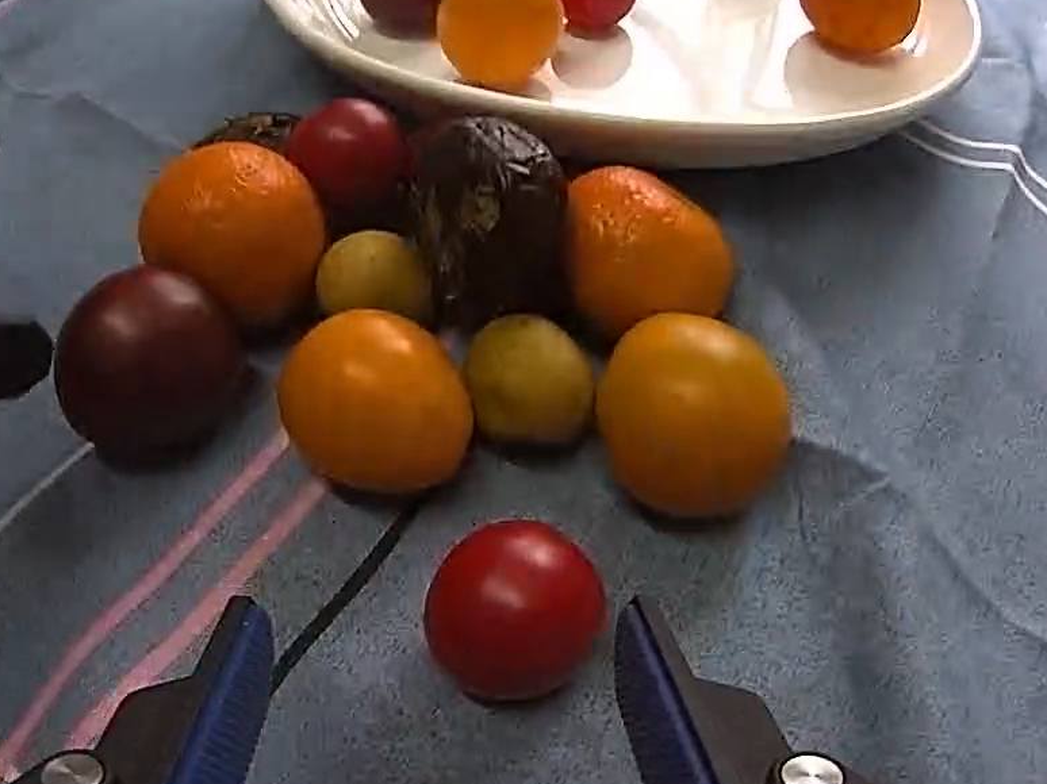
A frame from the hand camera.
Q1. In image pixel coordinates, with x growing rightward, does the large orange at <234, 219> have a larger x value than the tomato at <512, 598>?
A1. no

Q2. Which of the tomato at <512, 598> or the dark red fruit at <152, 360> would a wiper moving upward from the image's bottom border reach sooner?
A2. the tomato

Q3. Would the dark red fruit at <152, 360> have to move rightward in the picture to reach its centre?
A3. yes

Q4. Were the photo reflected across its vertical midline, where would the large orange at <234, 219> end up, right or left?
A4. right

